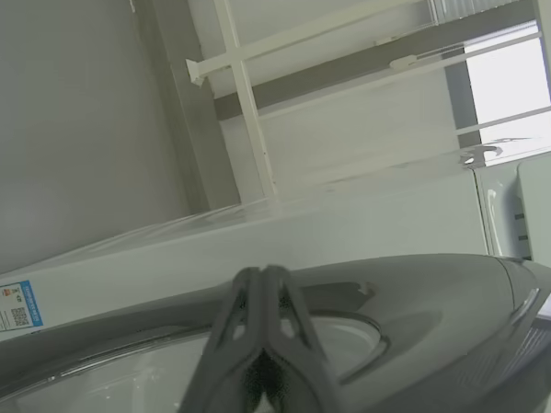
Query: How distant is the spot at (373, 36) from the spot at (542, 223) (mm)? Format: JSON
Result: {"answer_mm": 1130}
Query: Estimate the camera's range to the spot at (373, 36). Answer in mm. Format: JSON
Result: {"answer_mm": 1424}
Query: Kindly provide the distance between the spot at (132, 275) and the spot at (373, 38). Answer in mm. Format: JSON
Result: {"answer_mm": 1187}
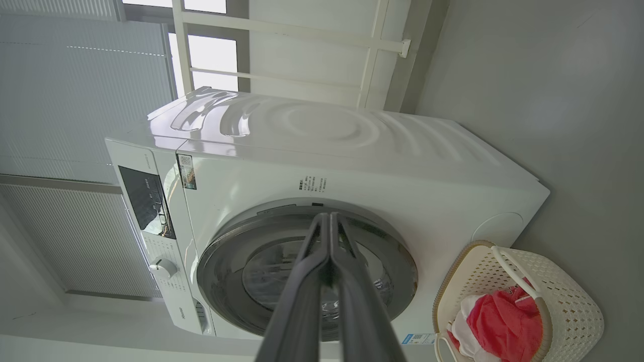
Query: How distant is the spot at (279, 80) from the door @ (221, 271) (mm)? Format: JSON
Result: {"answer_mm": 1083}
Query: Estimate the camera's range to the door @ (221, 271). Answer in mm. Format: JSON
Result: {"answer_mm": 503}
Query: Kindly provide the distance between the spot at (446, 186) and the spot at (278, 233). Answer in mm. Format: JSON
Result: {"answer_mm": 311}
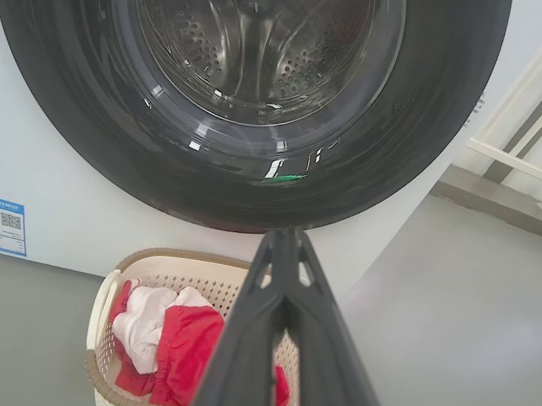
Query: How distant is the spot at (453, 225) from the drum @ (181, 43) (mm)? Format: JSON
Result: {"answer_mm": 1237}
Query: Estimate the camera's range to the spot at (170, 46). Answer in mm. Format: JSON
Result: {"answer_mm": 422}
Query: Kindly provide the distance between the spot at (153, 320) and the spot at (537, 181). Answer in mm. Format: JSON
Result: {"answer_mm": 1956}
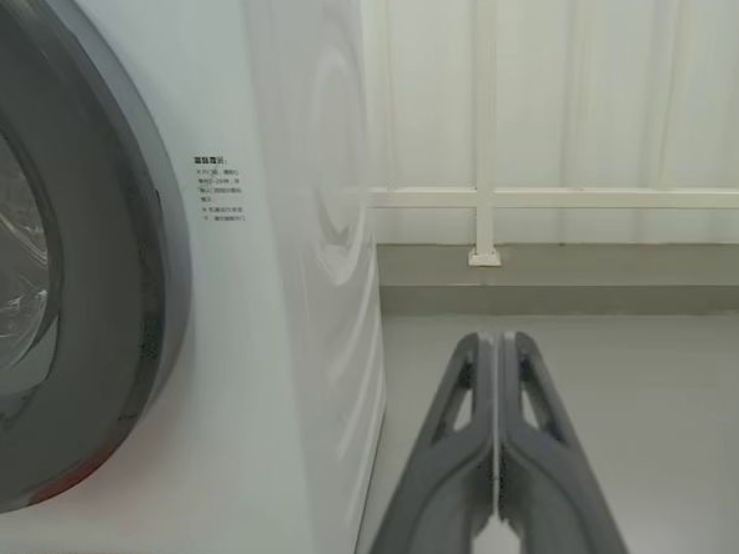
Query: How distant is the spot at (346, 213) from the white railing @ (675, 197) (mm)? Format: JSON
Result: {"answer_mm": 945}
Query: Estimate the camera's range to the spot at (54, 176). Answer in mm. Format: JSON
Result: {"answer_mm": 425}
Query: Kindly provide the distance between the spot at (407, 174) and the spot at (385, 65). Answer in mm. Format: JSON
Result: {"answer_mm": 243}
